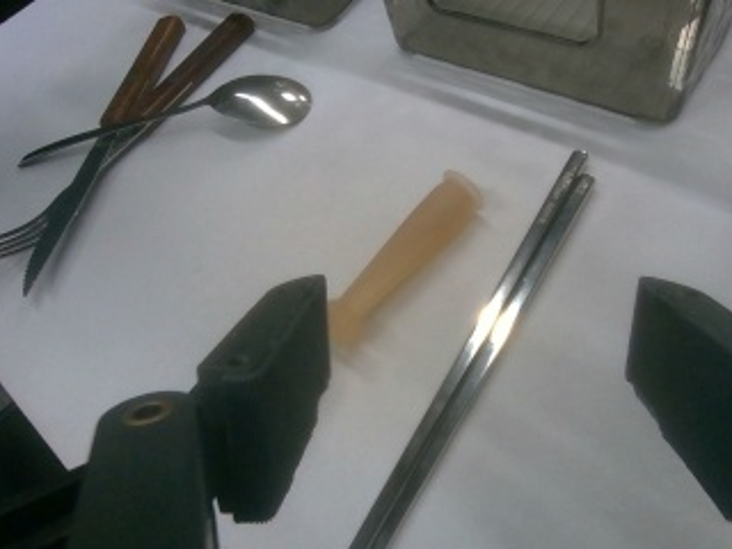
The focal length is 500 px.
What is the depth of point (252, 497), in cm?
7.0
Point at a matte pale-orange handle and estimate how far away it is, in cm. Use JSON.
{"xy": [408, 252], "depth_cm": 19.1}
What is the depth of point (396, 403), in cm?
17.4
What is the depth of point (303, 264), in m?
0.212
